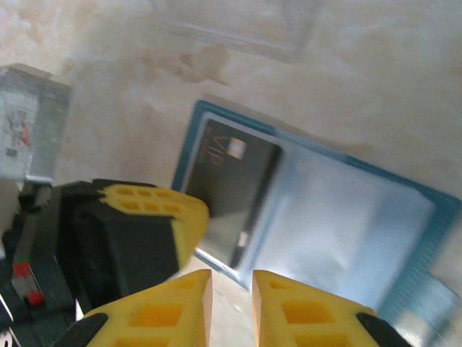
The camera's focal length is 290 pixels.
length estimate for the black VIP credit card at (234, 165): 84 mm
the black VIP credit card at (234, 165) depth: 179 mm
